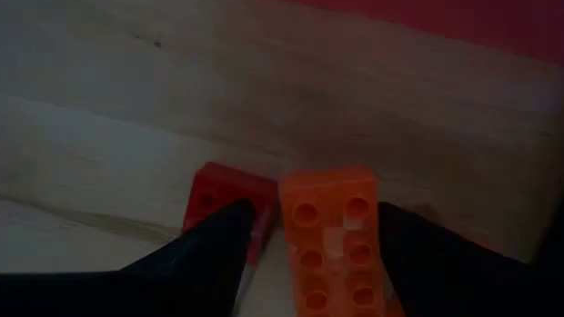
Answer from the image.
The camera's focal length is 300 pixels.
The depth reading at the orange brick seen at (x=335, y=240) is 9.5cm.
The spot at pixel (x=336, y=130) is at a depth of 12.5cm.
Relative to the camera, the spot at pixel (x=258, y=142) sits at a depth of 12.6cm.
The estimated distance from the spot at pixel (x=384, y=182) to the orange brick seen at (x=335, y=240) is 4.7cm.
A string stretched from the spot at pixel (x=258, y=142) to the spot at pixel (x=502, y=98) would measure 10.3cm.
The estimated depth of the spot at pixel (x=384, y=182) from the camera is 13.0cm.
